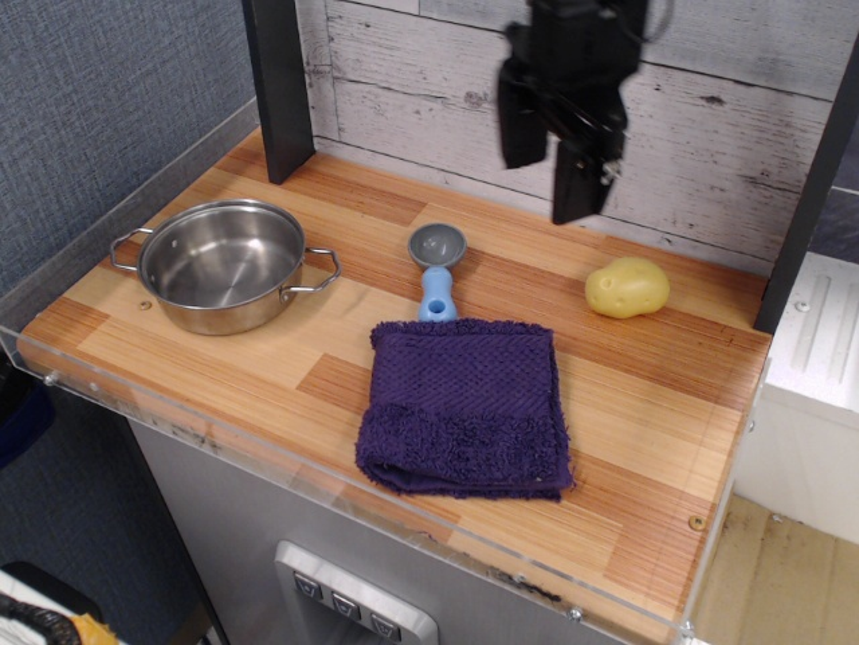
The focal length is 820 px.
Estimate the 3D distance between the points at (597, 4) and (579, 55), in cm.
2.3
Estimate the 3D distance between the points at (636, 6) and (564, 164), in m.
0.074
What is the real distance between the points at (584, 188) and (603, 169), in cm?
3.1
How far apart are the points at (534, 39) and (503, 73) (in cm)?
4.2
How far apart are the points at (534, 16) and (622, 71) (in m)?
0.049
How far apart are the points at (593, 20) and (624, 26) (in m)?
0.018
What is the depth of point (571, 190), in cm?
38.2
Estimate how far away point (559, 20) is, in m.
0.347
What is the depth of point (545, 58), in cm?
36.8
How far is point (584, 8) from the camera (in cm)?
34.7
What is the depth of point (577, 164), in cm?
37.0
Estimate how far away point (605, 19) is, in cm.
35.5
